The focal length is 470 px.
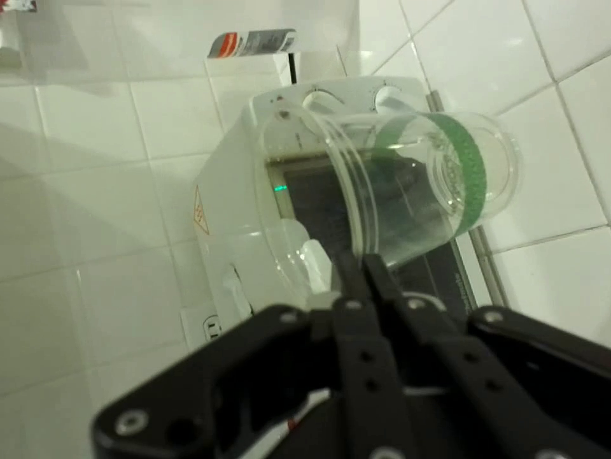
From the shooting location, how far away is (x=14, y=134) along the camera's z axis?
1.698 feet

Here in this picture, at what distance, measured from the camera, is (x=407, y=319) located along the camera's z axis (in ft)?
0.405

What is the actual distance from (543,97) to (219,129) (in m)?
0.397

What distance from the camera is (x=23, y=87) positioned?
53.5 cm

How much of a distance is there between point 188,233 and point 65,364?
200 mm

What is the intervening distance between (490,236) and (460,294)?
0.069m

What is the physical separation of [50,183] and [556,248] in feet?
1.697

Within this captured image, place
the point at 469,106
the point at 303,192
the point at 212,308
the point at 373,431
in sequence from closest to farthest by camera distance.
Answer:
the point at 373,431 → the point at 303,192 → the point at 469,106 → the point at 212,308

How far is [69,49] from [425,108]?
0.446 metres

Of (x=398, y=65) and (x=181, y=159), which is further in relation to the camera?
(x=181, y=159)

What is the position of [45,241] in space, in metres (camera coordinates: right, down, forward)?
(-0.288, 0.013, 0.500)

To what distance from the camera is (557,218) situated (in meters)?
0.392

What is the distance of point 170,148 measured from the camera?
23.43 inches

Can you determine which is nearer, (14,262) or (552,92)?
(552,92)

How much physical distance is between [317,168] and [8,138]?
37.8 cm

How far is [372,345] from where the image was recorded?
0.103 meters

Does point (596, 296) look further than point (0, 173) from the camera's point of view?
No

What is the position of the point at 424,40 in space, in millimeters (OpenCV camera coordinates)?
(117, -187, 471)

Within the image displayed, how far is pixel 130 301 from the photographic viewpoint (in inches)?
20.61

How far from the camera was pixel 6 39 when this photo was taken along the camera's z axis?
1.649 ft

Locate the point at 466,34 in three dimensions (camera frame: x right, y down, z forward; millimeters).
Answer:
(143, -175, 430)

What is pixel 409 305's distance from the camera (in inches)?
5.13

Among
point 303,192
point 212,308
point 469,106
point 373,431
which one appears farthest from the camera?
point 212,308
